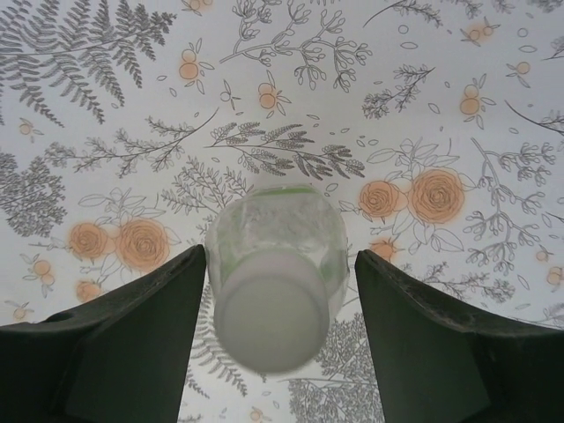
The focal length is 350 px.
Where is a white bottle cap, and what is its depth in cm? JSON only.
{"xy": [270, 316], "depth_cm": 9.4}
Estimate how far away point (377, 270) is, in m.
0.116
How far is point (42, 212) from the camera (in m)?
0.253
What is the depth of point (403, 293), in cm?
9.3
